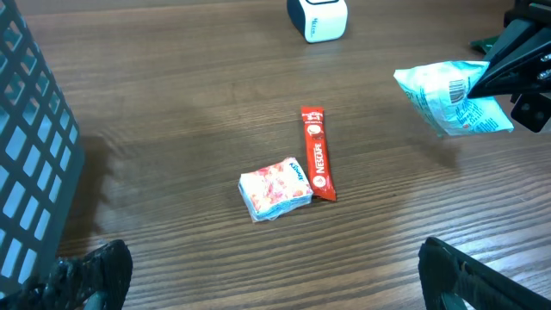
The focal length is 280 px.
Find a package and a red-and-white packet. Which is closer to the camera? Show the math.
Package: pixel (436, 84), depth: about 28.2 cm
Red-and-white packet: pixel (312, 112), depth: about 40.6 cm
Comparison: 28.2 < 40.6
Closer: package
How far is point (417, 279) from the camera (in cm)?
28.3
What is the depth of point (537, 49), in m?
0.25
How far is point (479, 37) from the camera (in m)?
0.60
